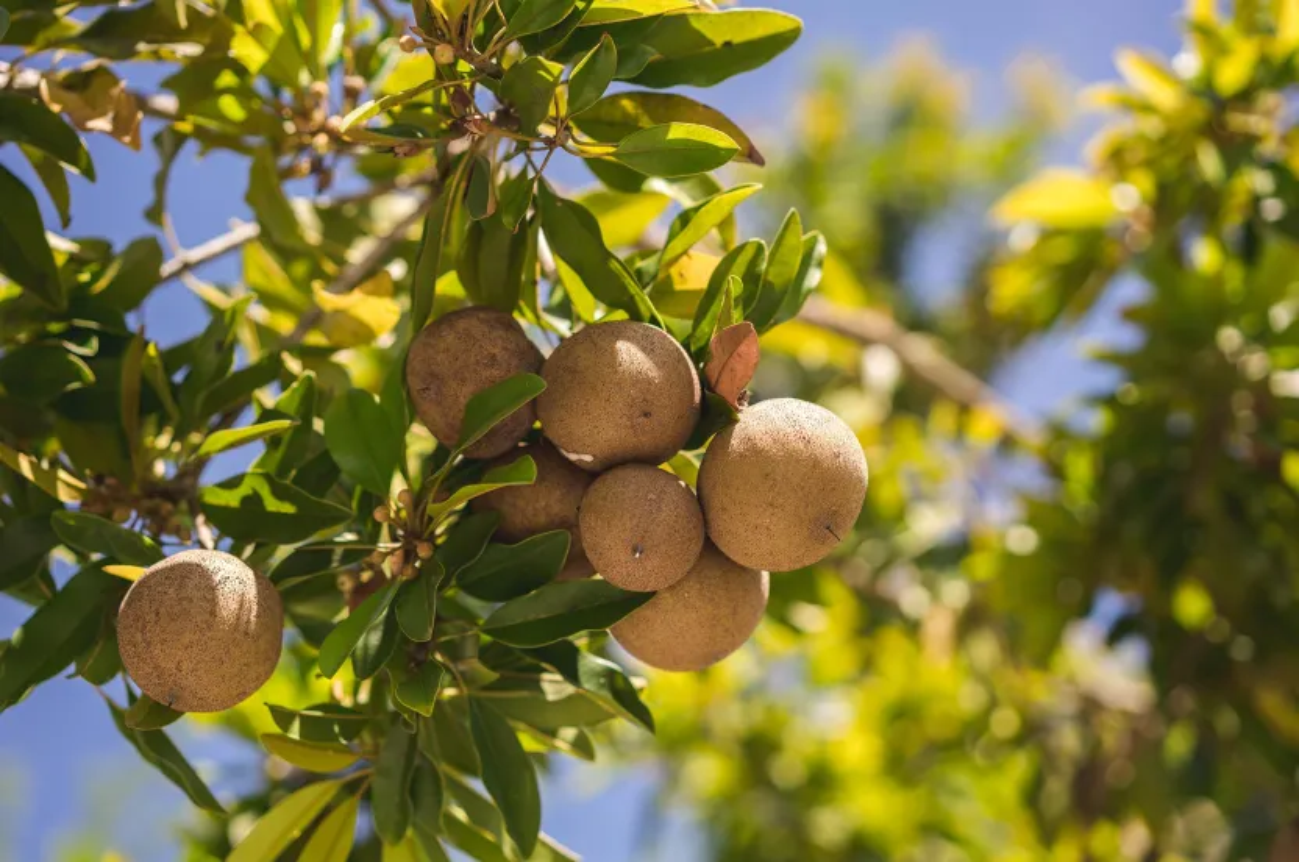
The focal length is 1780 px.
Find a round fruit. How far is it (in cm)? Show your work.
Pixel: (782, 484)
Opposite edges: (729, 556), (834, 416)
Apparent size = √((834 − 729)² + (556 − 416)²) = 175 px
Real size ≈ 6.2 cm
Distance = focal length × real size / apparent size = 1780 × 6.2 / 175 = 63.1 cm
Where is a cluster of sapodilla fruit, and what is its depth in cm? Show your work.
Pixel: (573, 489)
Opposite edges: (124, 608), (854, 439)
Apparent size = √((854 − 124)² + (608 − 439)²) = 749 px
Real size ≈ 26.7 cm
Distance = focal length × real size / apparent size = 1780 × 26.7 / 749 = 63.5 cm
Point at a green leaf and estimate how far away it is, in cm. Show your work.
Pixel: (659, 113)
Opposite edges: (575, 117), (748, 136)
Apparent size = √((748 − 575)² + (136 − 117)²) = 174 px
Real size ≈ 7.0 cm
Distance = focal length × real size / apparent size = 1780 × 7.0 / 174 = 71.6 cm
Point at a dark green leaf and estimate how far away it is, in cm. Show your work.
Pixel: (561, 612)
Opposite edges: (483, 628), (653, 594)
Apparent size = √((653 − 483)² + (628 − 594)²) = 173 px
Real size ≈ 6.3 cm
Distance = focal length × real size / apparent size = 1780 × 6.3 / 173 = 64.8 cm
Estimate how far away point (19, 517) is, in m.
0.71
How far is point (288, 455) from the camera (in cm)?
71.2
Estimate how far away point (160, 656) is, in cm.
61.4
